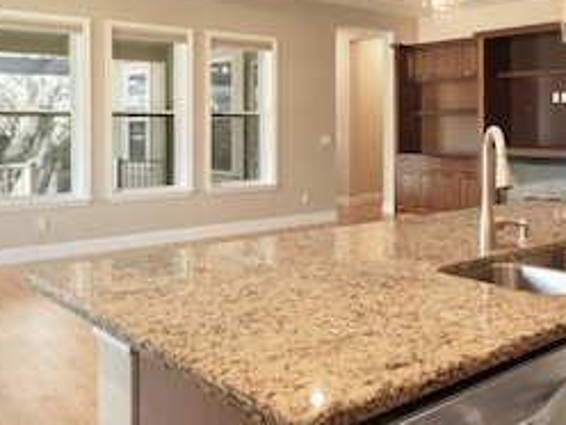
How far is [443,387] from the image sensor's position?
3.84 feet

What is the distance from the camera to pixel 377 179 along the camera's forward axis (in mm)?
10918

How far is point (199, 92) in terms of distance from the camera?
7.25 meters

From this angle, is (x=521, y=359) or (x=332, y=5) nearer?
(x=521, y=359)

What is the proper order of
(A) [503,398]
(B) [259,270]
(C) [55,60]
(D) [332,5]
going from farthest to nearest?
(D) [332,5] → (C) [55,60] → (B) [259,270] → (A) [503,398]

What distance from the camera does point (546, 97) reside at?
6836mm

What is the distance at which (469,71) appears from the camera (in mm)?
7427

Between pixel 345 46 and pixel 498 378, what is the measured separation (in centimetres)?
960

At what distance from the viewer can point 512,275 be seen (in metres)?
2.12

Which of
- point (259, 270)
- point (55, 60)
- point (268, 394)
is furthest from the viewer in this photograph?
point (55, 60)

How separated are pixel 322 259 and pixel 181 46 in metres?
5.61

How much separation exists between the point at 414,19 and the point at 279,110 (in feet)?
8.27

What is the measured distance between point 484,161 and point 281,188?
6010 millimetres

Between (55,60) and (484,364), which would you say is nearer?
(484,364)

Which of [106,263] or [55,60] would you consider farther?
[55,60]

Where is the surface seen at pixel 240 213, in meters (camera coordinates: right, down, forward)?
(-0.46, -0.02, 7.76)

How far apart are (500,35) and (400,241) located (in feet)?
17.4

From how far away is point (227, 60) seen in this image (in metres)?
7.67

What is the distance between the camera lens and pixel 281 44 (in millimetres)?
7730

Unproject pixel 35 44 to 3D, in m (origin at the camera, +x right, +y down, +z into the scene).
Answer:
(-2.33, -1.62, 6.36)

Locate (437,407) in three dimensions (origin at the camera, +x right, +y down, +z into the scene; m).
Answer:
(0.26, 0.32, 1.14)

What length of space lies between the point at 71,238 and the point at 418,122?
169 inches

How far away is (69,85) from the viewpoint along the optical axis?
658cm
